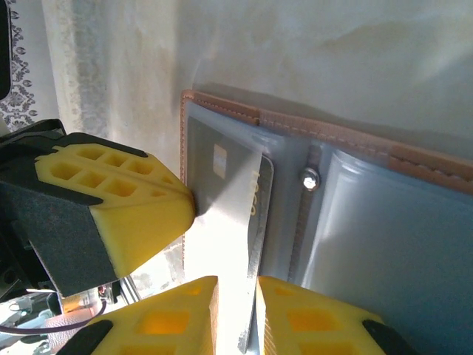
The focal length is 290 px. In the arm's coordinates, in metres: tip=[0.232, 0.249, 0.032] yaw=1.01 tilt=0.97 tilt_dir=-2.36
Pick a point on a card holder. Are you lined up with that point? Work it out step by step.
Card holder: pixel (375, 237)
Going straight down, the gripper lands at: (280, 271)
Error right in the image ≈ 0.031 m
Error up in the image ≈ 0.026 m
Image right, in the arm's axes = (cos(yaw), sin(yaw)) = (cos(1.01), sin(1.01)) = (0.532, 0.847)
Image up, in the arm's axes = (-sin(yaw), cos(yaw)) = (-0.847, 0.532)
Move = error right · image right + error up · image up = 0.031 · (0.532, 0.847) + 0.026 · (-0.847, 0.532) = (-0.006, 0.040) m
Goal = tip + move = (0.232, 0.249) + (-0.006, 0.040) = (0.226, 0.289) m
Distance to move = √((-0.006)² + 0.040²) = 0.040 m
Lined up (within 0.02 m)? 0.040 ≥ 0.02, so no
